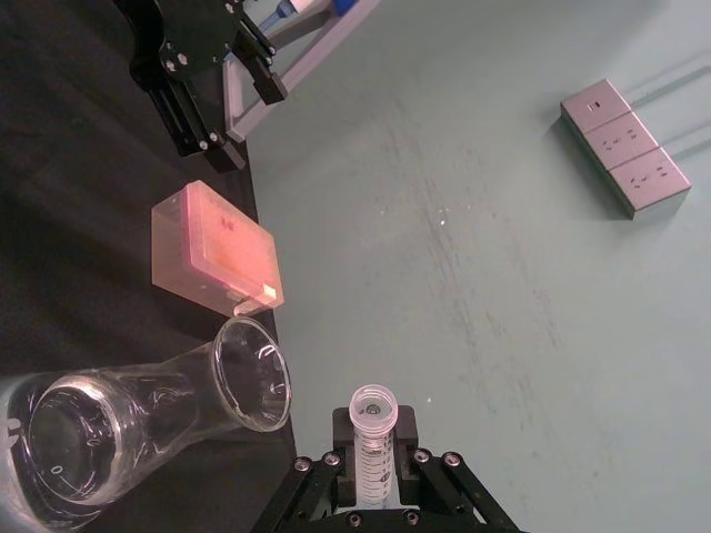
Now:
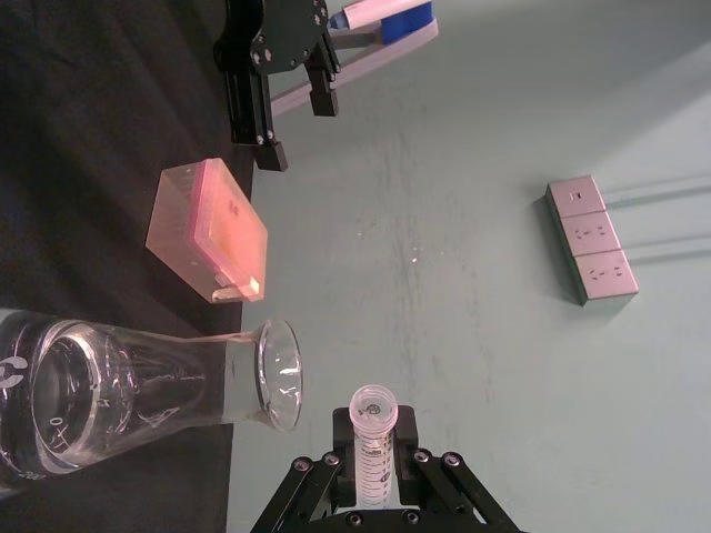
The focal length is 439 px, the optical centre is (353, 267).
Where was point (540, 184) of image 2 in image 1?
[553, 106]
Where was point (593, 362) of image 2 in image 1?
[659, 274]
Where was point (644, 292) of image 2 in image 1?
[698, 185]
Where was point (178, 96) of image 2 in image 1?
[151, 133]
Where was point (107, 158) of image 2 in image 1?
[91, 211]
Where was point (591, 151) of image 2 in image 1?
[600, 53]
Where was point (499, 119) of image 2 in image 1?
[492, 53]
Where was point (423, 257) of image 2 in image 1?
[451, 216]
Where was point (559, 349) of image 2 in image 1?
[617, 270]
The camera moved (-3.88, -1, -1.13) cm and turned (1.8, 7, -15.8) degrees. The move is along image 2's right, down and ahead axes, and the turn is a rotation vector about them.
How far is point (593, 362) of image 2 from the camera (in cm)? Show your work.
In image 1: (659, 274)
Lens distortion: small
Without the rotation = (659, 274) rotated by (-1.8, -7, 15.8) degrees = (573, 357)
Shift in x = 573 - 593 = -20 px
Pixels from centre = 573 - 353 = 220 px
Depth = (focal length * move right - pixels from centre * move ahead) / shift = (439 * (-3.88) - 220 * (-1.13)) / (-20) = (-1703.32 - (-248.6)) / (-20) = -1454.72 / (-20) = 72.7 cm
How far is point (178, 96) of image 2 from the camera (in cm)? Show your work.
In image 1: (151, 133)
Lens distortion: small
Without the rotation = (151, 133) rotated by (-1.8, -7, 15.8) degrees = (131, 80)
Shift in x = 131 - 178 = -47 px
Pixels from centre = 131 - 353 = -222 px
Depth = (focal length * move right - pixels from centre * move ahead) / shift = (439 * (-3.88) - (-222) * (-1.13)) / (-47) = (-1703.32 - 250.86) / (-47) = -1954.18 / (-47) = 41.6 cm
